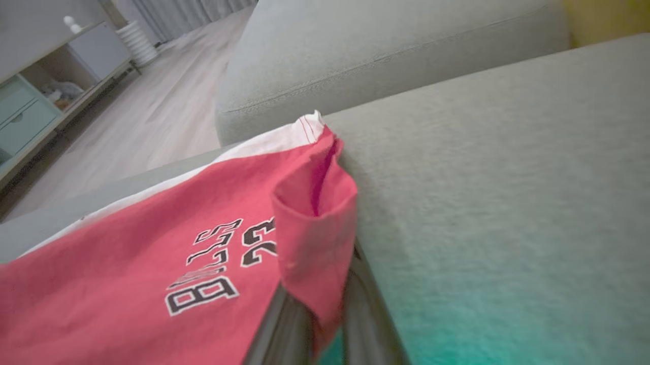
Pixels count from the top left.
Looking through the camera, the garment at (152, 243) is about 13.9cm away.
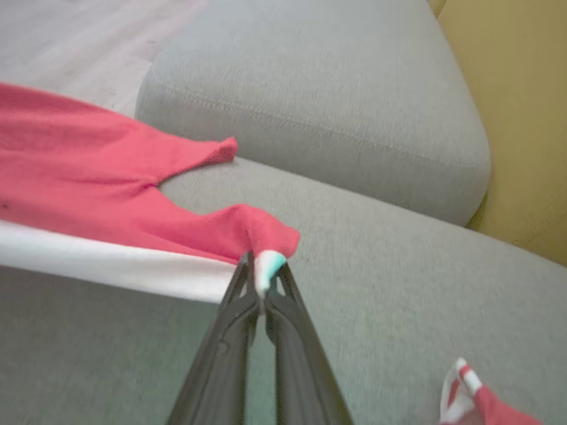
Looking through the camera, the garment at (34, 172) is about 18.8cm away.
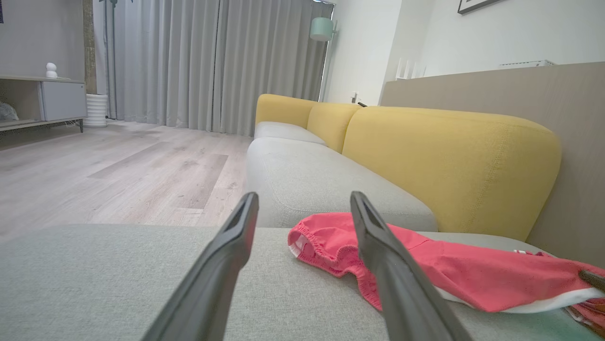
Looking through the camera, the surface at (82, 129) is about 218.5cm away.
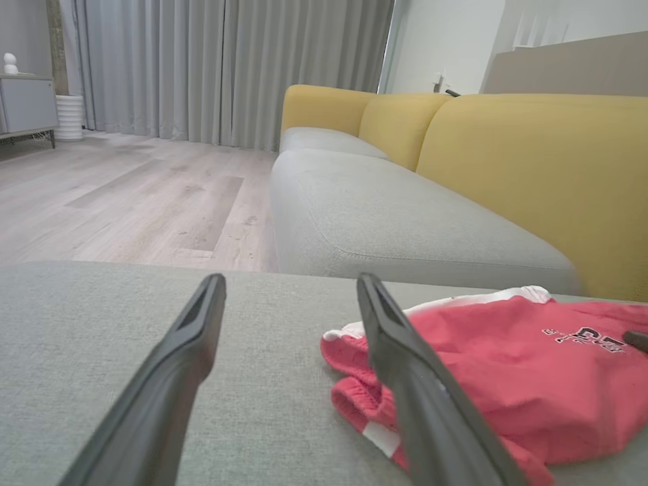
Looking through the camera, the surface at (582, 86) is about 117.8cm away.
